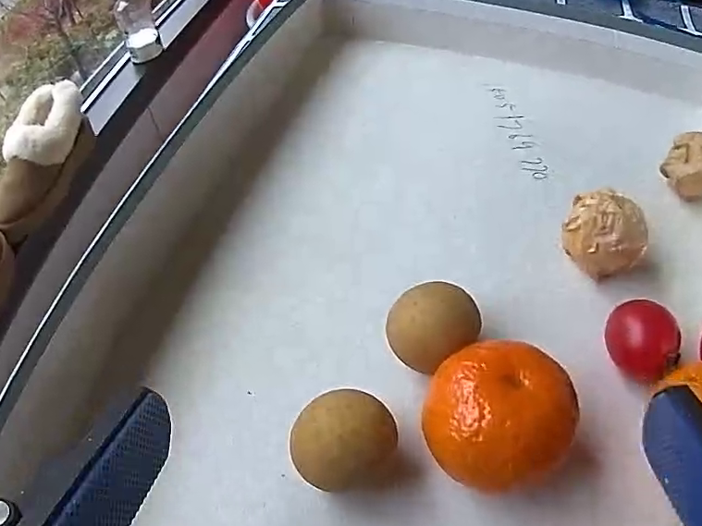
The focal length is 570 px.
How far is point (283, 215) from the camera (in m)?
0.203
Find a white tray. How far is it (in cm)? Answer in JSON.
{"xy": [345, 164], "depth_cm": 22.0}
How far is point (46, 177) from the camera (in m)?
0.681
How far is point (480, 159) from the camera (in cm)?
22.1
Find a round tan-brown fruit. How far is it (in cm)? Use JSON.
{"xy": [432, 318], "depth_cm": 14.8}
